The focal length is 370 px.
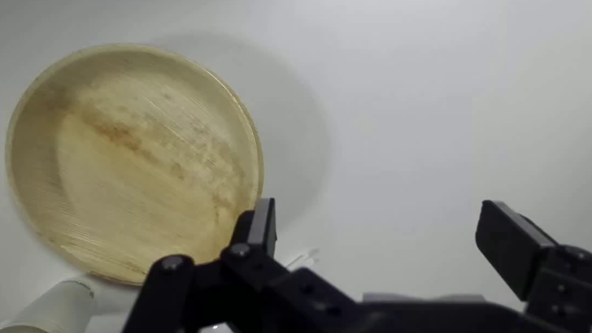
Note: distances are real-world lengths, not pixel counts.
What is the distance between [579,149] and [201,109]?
18.56 inches

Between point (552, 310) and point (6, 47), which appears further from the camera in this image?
point (6, 47)

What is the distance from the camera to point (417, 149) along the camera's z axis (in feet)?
1.48

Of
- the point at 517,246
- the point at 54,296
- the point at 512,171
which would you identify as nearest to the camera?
the point at 517,246

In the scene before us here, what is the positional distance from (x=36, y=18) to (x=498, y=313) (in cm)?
46.5

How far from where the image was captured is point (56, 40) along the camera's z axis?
0.39 metres

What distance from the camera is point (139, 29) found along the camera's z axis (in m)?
0.39

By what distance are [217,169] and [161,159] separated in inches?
2.39

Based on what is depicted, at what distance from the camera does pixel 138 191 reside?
41.0cm

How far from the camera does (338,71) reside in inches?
16.56

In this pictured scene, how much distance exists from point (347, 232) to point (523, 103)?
266 millimetres

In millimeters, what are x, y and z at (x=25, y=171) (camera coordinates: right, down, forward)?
(-272, 5, 380)

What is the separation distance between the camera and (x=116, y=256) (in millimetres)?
418

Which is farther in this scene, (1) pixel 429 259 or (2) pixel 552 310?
(1) pixel 429 259

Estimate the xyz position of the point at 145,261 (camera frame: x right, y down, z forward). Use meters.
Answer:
(-0.168, 0.107, 0.419)

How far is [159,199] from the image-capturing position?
0.41 metres

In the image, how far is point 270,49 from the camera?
1.339 ft
